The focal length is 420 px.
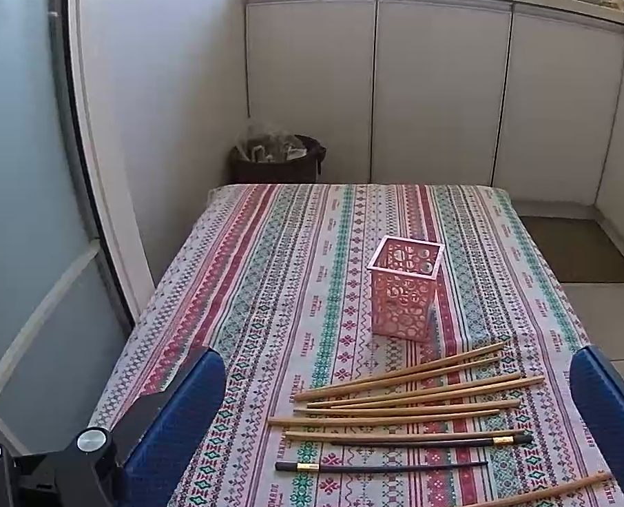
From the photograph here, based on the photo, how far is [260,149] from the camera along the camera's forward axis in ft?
4.10

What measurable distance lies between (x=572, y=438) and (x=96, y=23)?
0.69 meters

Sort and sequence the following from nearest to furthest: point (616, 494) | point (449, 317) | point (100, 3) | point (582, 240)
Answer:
point (616, 494)
point (100, 3)
point (449, 317)
point (582, 240)

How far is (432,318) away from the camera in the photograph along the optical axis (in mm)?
538

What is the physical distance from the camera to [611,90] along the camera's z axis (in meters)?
1.03

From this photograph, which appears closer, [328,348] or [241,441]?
[241,441]

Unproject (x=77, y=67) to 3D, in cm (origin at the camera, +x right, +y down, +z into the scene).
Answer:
(-27.0, -19.5, 38.5)

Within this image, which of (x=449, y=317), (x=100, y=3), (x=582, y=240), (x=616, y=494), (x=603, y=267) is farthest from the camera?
(x=582, y=240)

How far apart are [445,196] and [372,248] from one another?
240 mm

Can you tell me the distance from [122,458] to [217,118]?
111.2cm

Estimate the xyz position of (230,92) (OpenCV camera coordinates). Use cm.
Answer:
(-24.9, -45.3, 115.0)

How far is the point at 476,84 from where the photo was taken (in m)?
1.14

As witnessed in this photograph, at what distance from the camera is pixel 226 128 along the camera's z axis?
1.16 metres

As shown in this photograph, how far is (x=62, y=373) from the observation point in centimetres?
41.1

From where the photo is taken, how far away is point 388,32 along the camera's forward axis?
1.11 metres

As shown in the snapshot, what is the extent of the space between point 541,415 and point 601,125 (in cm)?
117.1

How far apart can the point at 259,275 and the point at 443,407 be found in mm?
338

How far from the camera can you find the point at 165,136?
2.698 ft

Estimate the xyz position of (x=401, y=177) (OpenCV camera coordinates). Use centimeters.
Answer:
(28.9, -25.0, 135.4)

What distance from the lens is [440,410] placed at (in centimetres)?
40.8

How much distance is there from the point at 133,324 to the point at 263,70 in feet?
3.12

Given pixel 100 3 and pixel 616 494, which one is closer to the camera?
pixel 616 494

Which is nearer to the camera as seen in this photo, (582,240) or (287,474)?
(287,474)
